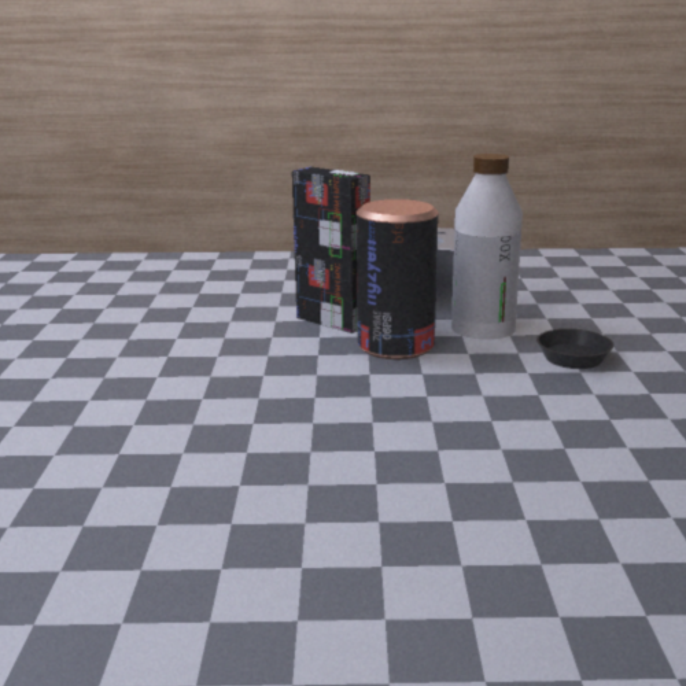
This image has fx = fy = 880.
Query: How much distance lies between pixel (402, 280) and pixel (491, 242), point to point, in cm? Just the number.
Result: 9
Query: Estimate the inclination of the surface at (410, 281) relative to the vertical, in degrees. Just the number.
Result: 0
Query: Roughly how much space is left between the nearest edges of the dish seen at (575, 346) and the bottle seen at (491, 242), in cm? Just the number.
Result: 4
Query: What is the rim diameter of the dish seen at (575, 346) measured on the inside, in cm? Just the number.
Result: 6
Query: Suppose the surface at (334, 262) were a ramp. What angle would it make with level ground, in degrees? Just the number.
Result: 90
